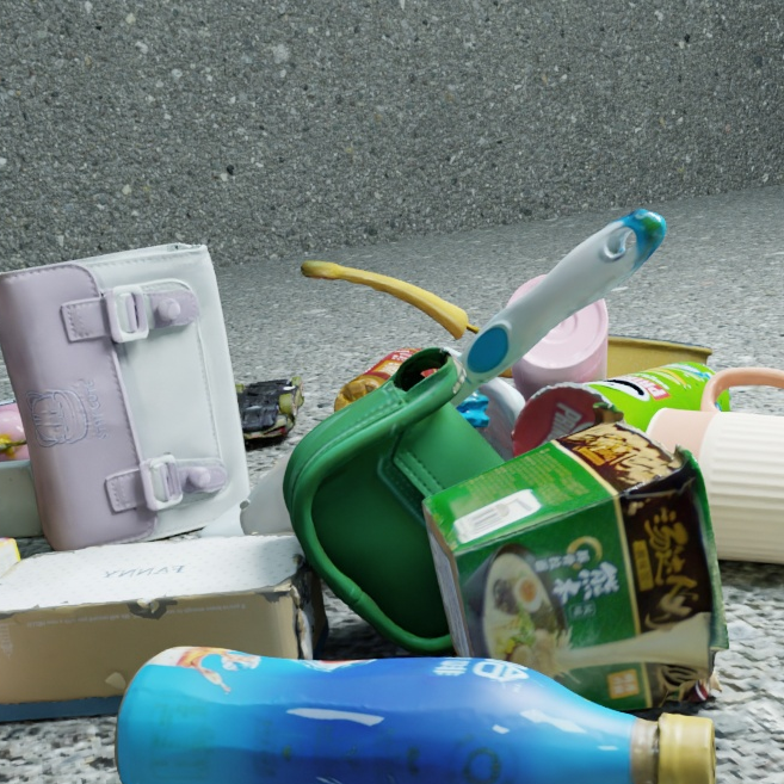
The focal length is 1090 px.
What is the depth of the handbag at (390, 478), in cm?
54.4
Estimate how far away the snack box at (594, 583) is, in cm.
48.6
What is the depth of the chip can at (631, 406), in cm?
70.7
